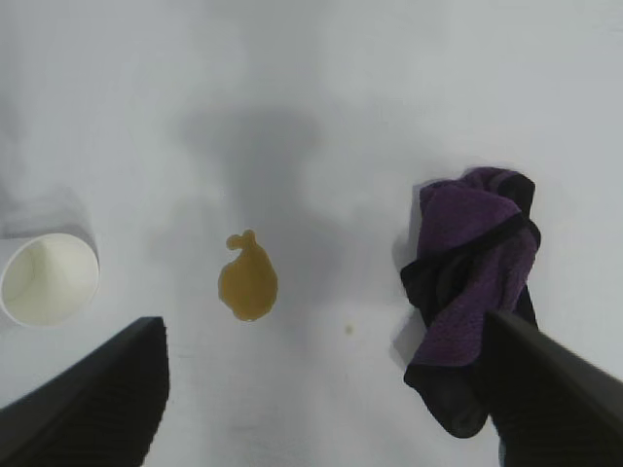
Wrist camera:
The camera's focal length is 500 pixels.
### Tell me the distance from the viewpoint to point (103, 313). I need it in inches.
14.2 in.

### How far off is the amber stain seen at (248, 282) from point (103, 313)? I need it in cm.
11.7 cm.

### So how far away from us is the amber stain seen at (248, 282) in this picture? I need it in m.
0.325 m.

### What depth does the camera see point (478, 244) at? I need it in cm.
24.8 cm.

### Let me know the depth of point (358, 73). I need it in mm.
314 mm.

